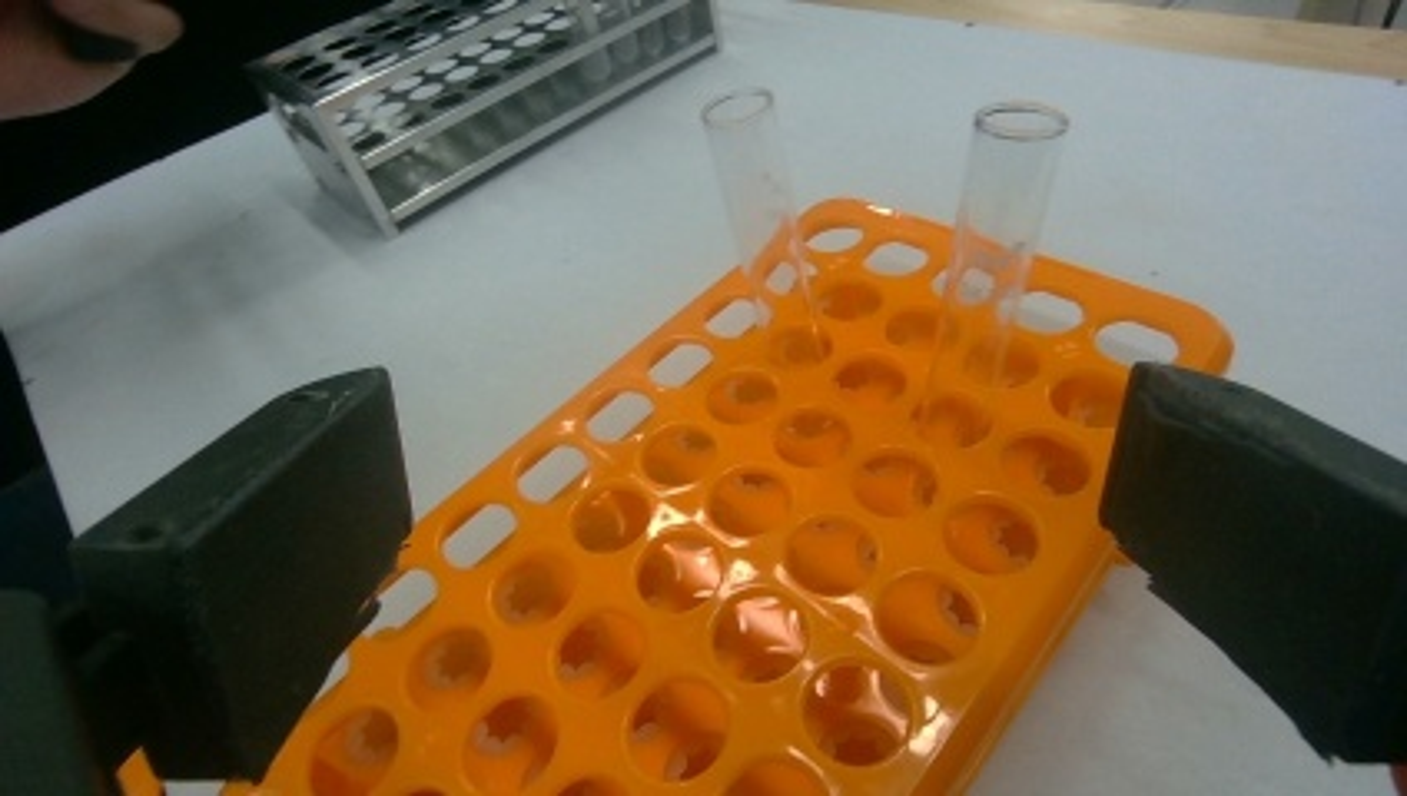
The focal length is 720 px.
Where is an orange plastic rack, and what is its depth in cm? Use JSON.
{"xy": [764, 611], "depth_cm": 14.4}
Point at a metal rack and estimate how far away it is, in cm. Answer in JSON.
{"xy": [413, 94], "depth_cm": 36.1}
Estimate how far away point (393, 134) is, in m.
0.35
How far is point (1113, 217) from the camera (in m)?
0.28
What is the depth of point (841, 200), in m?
0.23
